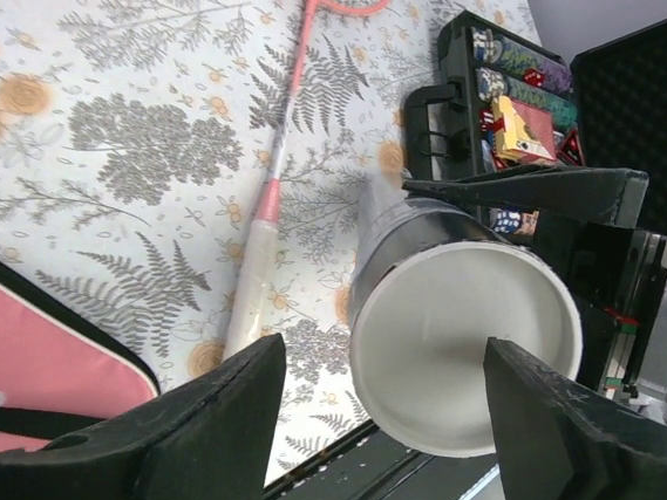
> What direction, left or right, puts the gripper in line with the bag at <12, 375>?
left
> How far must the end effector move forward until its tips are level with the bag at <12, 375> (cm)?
8.1 cm
